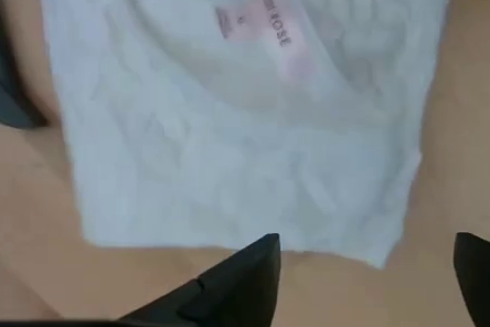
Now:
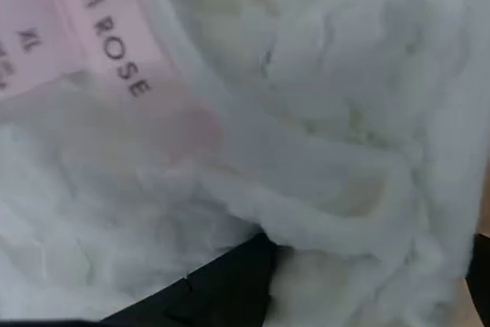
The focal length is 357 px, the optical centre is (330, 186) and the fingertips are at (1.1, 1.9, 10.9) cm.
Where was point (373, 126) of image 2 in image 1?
[377, 85]
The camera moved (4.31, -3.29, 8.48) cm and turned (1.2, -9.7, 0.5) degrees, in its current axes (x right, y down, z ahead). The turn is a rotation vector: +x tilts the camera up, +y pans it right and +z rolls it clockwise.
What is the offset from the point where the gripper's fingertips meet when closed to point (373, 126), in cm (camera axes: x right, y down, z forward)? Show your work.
Match in image 1: (377, 85)
Lens distortion: small
Corrected for the turn = (377, 85) rotated by (-1.2, 9.7, -0.5) degrees = (439, 89)
Parallax in x = 439 - 373 = 66 px
Pixels from centre = 439 - 330 = 109 px
Depth = (focal length * move right - pixels from centre * move ahead) / parallax = (357 * 4.31 - 109 * 8.48) / 66 = (1538.67 - 924.32) / 66 = 614.35 / 66 = 9.3 cm
Right of the camera = (x - centre x) * depth / focal length = (373 - 330) * 9.3 / 357 = 1.1 cm
Down from the camera = (y - centre y) * depth / focal length = (126 - 186) * 9.3 / 357 = -1.6 cm
Offset = (right, down, depth) - fingertips = (1.1, -1.6, 9.3) - (1.1, 1.9, 10.9) = (0.0, -3.5, -1.6) cm
Between the fingers? no
